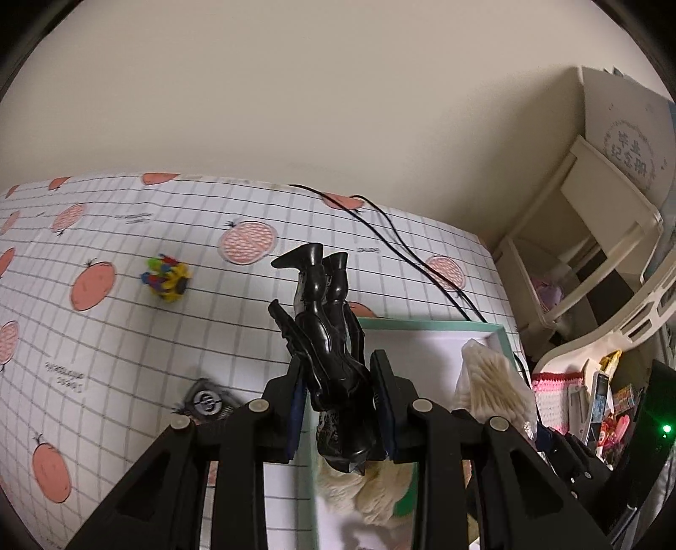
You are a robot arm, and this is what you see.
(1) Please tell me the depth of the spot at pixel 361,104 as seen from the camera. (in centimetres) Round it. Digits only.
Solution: 29
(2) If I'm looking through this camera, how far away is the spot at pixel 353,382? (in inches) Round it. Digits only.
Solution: 4
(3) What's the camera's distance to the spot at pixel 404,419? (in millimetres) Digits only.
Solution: 76
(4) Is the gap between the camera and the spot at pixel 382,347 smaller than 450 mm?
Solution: Yes.
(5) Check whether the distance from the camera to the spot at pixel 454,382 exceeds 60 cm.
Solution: No.
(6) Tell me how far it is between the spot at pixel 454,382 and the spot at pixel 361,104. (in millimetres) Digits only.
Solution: 366
